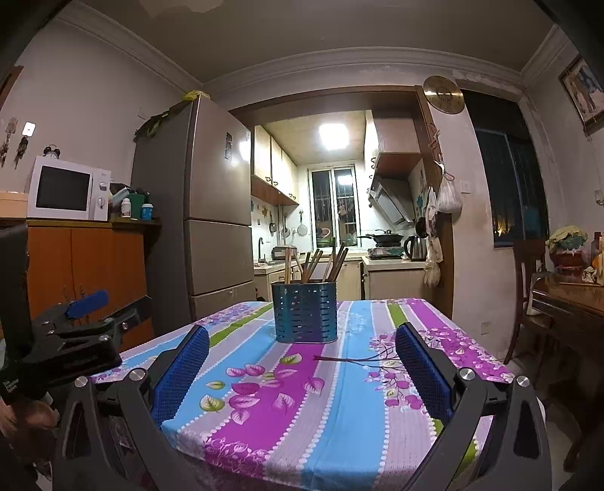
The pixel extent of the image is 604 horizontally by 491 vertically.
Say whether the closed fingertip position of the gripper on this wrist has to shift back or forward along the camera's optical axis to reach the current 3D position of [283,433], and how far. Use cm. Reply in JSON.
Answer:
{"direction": "forward", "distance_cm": 8.8}

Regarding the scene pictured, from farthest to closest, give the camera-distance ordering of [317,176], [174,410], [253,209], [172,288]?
[317,176] → [253,209] → [172,288] → [174,410]

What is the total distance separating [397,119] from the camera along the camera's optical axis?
1587 millimetres

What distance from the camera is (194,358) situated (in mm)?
94

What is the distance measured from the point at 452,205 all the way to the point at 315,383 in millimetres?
1398

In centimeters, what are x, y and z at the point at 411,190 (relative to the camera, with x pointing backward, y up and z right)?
(-216.5, 69.4, 114.2)

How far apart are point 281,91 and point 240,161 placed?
765 mm

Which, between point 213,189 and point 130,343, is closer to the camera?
point 130,343

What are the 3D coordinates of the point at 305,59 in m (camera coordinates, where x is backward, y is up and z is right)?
(-1.423, 1.651, 0.031)

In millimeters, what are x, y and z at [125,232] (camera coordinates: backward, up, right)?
(-838, 111, -807)

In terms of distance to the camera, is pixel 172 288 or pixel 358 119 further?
pixel 358 119

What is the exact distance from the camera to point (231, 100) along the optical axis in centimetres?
162.4

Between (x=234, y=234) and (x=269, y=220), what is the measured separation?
7.045 feet

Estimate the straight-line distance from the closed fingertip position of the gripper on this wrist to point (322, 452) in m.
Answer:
0.180

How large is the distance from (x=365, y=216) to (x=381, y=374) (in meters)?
3.367

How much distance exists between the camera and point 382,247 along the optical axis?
7.462 feet

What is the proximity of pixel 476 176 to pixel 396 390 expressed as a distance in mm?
1591

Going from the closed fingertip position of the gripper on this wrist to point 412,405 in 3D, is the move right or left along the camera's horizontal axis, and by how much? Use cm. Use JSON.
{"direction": "right", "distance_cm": 14.7}

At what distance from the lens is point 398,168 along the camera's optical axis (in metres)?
1.984

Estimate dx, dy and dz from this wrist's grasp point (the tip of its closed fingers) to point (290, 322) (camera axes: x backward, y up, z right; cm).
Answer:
(-39.0, -11.3, -2.7)

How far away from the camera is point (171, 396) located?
0.070 meters

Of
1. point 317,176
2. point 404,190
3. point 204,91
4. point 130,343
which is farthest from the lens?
point 317,176

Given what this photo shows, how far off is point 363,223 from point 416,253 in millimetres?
1819

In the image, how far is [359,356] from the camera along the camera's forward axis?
0.418m

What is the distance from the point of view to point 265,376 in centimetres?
36.4

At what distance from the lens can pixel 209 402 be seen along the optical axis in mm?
274

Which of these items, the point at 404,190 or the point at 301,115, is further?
the point at 404,190
